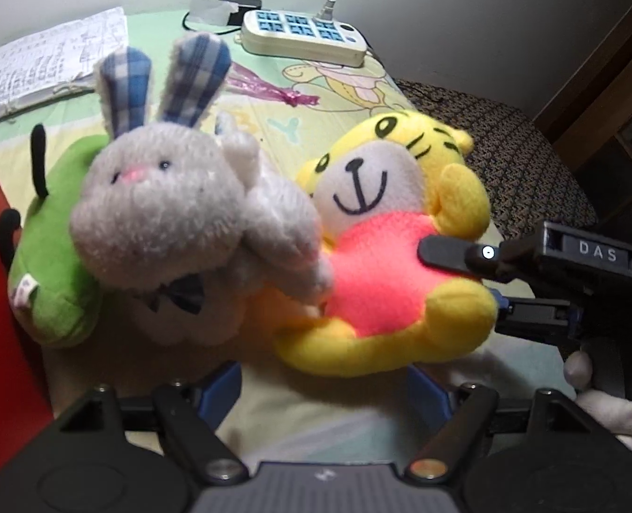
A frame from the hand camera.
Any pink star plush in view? no
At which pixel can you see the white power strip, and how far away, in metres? 303,35, 0.378 m
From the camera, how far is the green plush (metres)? 0.134 m
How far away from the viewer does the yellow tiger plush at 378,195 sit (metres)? 0.186 m
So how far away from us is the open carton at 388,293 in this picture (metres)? can't see any open carton
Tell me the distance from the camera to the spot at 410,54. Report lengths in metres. 0.664 m
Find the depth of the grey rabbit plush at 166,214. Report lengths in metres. 0.117 m
